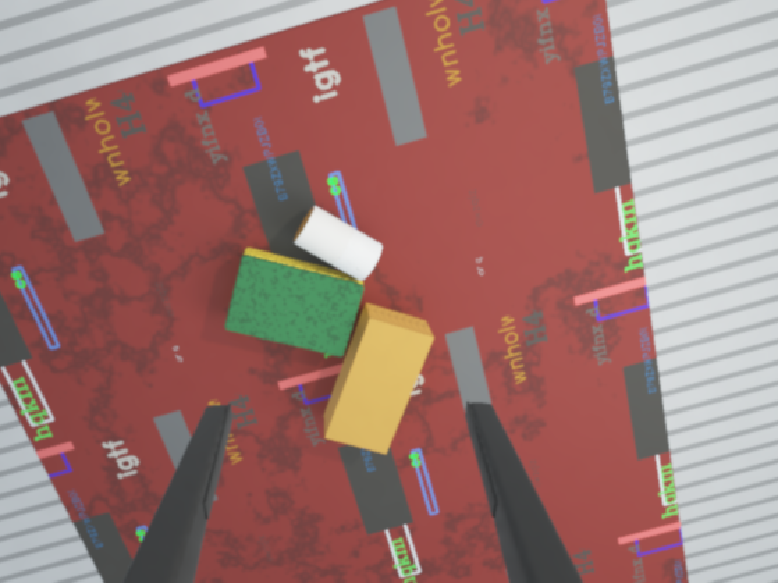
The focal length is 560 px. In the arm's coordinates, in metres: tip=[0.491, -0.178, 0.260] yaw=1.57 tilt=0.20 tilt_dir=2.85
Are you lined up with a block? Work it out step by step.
Block: pixel (376, 379)
Where the gripper would land: (325, 216)
Offset right in the image: about 0.037 m
Offset up in the image: about -0.134 m
Image right, in the arm's axes = (cos(yaw), sin(yaw)) = (cos(1.57), sin(1.57)) = (0.001, 1.000)
Image up, in the arm's axes = (-sin(yaw), cos(yaw)) = (-1.000, 0.001)
Move = offset right * image right + offset up * image up = 0.037 * (0.001, 1.000) + (-0.134) * (-1.000, 0.001) = (0.134, 0.037) m
New position = tip + move = (0.491, -0.178) + (0.134, 0.037) = (0.625, -0.141) m
Distance to move = sqrt(0.134^2 + 0.037^2) = 0.139 m
Lined up (within 0.02 m)? 0.139 >= 0.02, so no
